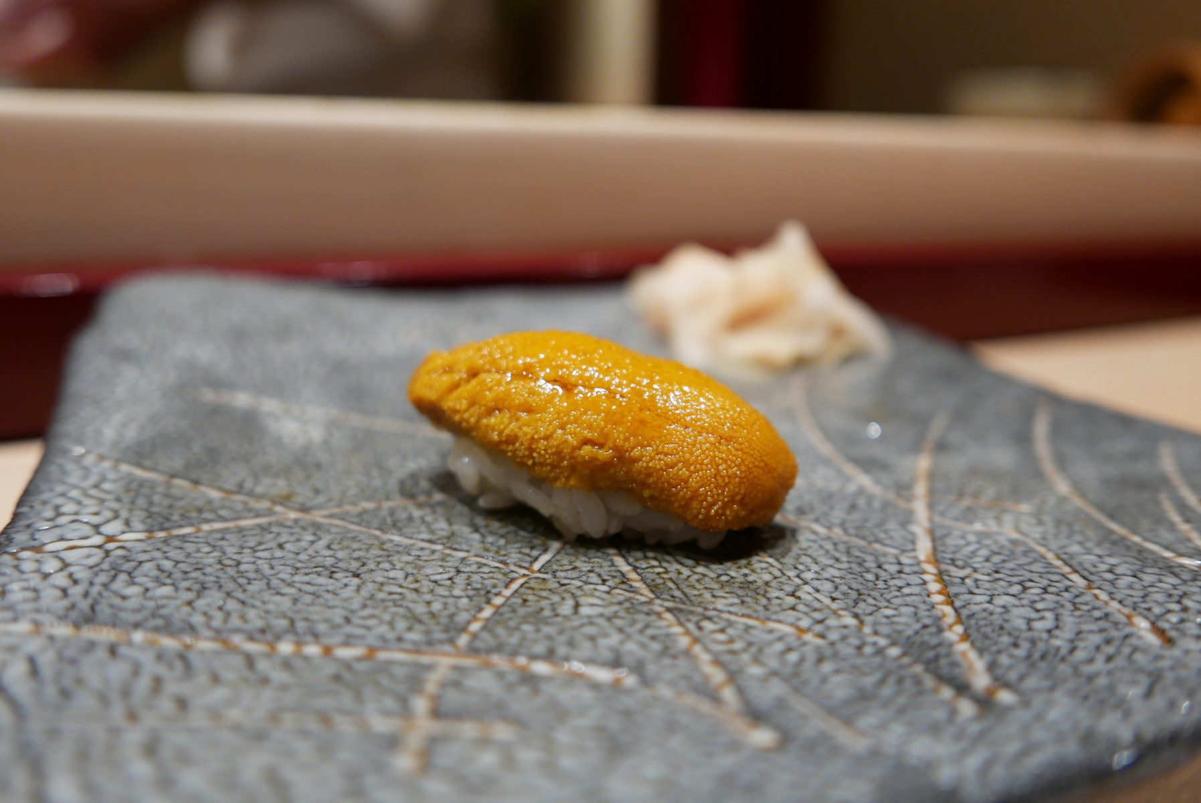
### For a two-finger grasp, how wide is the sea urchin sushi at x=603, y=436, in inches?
1.2 in

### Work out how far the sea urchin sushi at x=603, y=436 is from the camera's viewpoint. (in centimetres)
17.6 cm

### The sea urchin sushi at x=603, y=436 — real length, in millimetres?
60 mm

